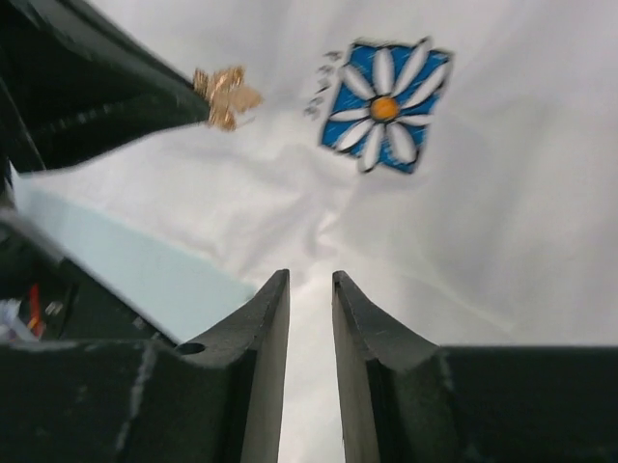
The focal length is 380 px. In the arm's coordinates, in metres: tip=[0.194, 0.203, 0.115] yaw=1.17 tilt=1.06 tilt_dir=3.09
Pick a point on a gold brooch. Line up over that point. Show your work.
Gold brooch: pixel (224, 89)
Where the gripper would land: (392, 270)
Error right in the image ≈ -0.058 m
Error up in the image ≈ 0.095 m
Image right, in the arm's axes = (cos(yaw), sin(yaw)) = (cos(1.17), sin(1.17)) = (0.390, 0.921)
Image up, in the arm's axes = (-sin(yaw), cos(yaw)) = (-0.921, 0.390)
Move = error right · image right + error up · image up = -0.058 · (0.390, 0.921) + 0.095 · (-0.921, 0.390) = (-0.110, -0.016) m
New position = tip + move = (0.194, 0.203) + (-0.110, -0.016) = (0.084, 0.187) m
Length of the move = √((-0.110)² + (-0.016)²) = 0.111 m
Lined up already (within 0.02 m)? 0.111 ≥ 0.02, so no
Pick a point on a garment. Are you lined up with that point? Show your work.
Garment: pixel (486, 246)
Where the gripper would land: (392, 270)
Error right in the image ≈ 0.053 m
Error up in the image ≈ 0.014 m
Image right, in the arm's axes = (cos(yaw), sin(yaw)) = (cos(1.17), sin(1.17)) = (0.390, 0.921)
Image up, in the arm's axes = (-sin(yaw), cos(yaw)) = (-0.921, 0.390)
Move = error right · image right + error up · image up = 0.053 · (0.390, 0.921) + 0.014 · (-0.921, 0.390) = (0.008, 0.054) m
New position = tip + move = (0.194, 0.203) + (0.008, 0.054) = (0.202, 0.257) m
Length of the move = √(0.008² + 0.054²) = 0.055 m
Lined up (within 0.02 m)? 0.055 ≥ 0.02, so no
